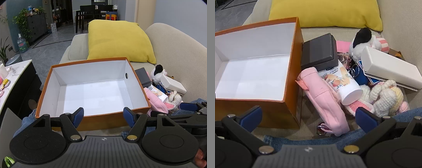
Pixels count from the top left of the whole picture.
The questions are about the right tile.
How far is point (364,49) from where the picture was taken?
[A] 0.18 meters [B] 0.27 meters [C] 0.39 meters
[B] 0.27 meters
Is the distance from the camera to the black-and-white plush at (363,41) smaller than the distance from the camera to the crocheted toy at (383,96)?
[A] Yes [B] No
[B] No
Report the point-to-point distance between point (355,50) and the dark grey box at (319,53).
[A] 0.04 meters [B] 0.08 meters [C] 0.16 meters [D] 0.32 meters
[B] 0.08 meters
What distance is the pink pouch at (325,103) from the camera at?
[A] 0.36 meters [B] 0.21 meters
[B] 0.21 meters
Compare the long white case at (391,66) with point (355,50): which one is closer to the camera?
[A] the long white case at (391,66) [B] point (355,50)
[A] the long white case at (391,66)
